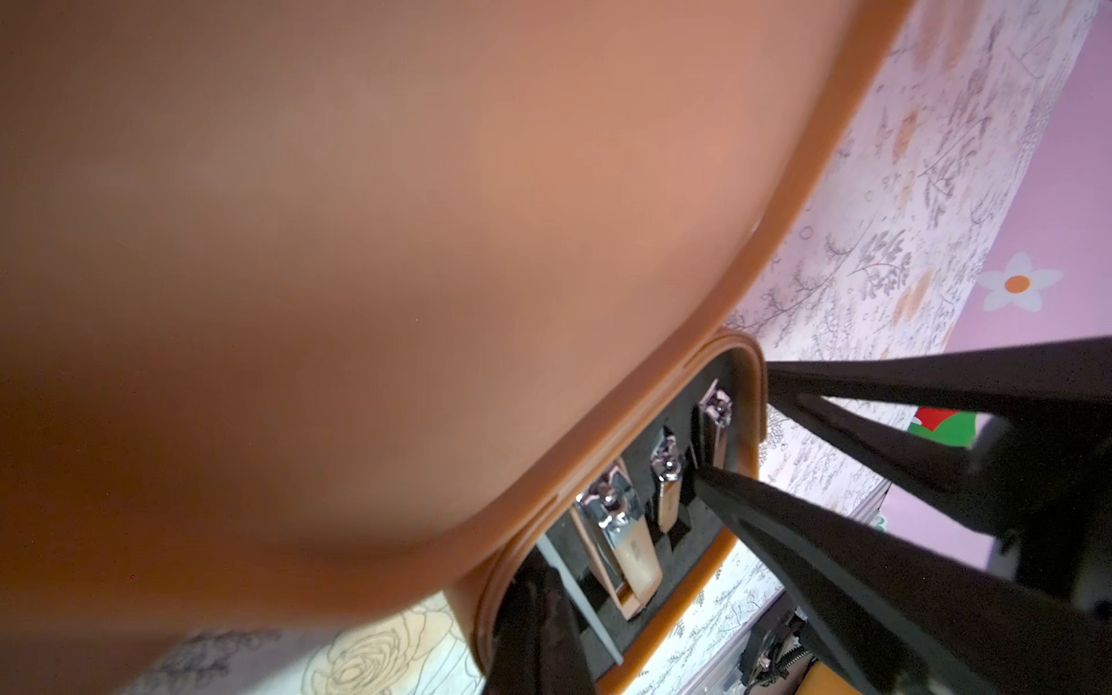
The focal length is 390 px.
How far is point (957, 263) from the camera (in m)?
0.315
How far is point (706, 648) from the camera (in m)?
0.248
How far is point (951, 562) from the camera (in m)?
0.086
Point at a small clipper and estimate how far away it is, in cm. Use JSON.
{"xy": [666, 461], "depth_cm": 11.9}
